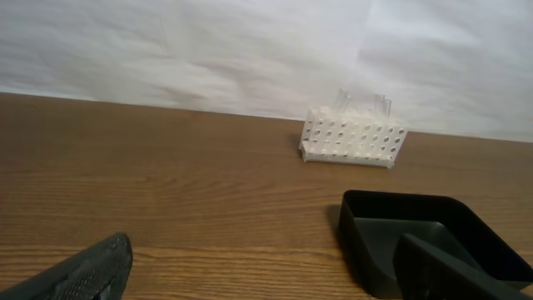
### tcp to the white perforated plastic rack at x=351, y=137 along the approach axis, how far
37.8 cm.

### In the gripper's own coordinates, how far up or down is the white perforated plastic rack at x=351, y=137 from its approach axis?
Down 11.9 cm.

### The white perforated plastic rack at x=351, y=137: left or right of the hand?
Right.

